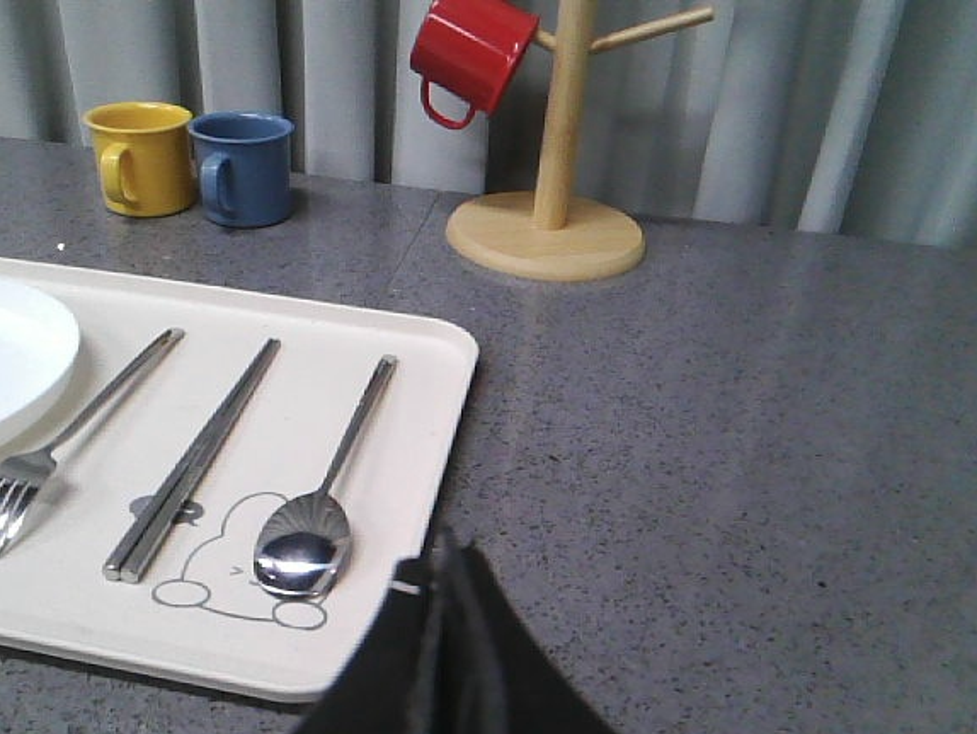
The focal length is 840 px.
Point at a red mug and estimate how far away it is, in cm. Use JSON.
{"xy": [470, 41], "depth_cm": 55.7}
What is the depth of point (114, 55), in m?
0.731
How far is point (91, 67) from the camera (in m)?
0.739
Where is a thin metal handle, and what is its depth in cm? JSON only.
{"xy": [387, 365], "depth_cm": 46.3}
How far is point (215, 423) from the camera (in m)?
0.410
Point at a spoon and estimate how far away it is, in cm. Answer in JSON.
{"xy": [303, 545], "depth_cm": 33.3}
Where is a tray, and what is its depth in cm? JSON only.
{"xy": [198, 622], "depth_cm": 30.9}
